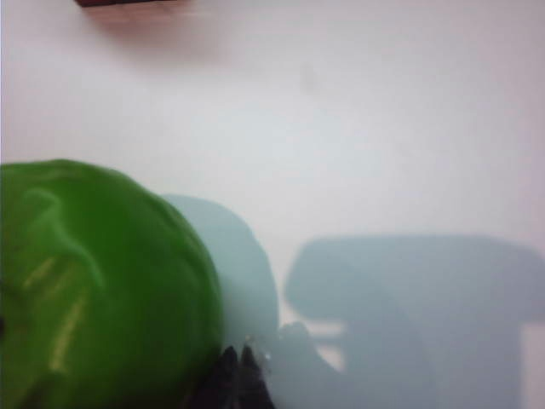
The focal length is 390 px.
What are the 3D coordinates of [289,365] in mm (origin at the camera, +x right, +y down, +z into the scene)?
(4, 53, 126)

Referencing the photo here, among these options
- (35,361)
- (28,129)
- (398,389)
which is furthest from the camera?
(28,129)

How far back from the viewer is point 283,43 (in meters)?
0.164

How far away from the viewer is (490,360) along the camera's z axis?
0.120 metres

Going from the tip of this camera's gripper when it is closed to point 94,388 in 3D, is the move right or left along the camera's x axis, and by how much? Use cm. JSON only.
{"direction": "left", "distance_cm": 2.2}

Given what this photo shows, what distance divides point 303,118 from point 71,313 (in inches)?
4.32

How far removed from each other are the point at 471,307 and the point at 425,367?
2.4cm

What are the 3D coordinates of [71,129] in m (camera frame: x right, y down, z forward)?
(-0.087, -0.031, 0.165)

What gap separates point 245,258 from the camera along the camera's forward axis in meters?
0.139

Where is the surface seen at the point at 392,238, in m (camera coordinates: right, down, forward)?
(0.040, 0.012, 0.134)

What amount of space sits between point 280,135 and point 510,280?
94mm

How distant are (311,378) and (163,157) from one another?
9.8cm

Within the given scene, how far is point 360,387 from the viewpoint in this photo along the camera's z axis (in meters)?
0.122

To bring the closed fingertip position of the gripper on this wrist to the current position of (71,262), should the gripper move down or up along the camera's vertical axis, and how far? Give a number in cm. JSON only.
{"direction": "up", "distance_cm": 2.6}

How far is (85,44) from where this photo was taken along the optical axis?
6.99 inches

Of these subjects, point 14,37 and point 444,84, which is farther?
point 14,37

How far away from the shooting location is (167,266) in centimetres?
8.5

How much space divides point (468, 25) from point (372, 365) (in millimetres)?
134

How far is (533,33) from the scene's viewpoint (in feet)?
0.494

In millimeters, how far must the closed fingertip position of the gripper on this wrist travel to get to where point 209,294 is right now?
17

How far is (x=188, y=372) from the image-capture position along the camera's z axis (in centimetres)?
8.2

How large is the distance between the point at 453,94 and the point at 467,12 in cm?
3.9

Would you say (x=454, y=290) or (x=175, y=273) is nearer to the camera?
(x=175, y=273)

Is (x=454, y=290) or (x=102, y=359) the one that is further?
(x=454, y=290)

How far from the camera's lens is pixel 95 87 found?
0.170 m

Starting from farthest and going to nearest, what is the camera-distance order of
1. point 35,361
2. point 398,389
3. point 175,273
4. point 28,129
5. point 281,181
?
point 28,129 → point 281,181 → point 398,389 → point 175,273 → point 35,361

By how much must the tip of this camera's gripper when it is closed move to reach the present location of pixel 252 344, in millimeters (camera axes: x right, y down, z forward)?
(1, 10, 34)
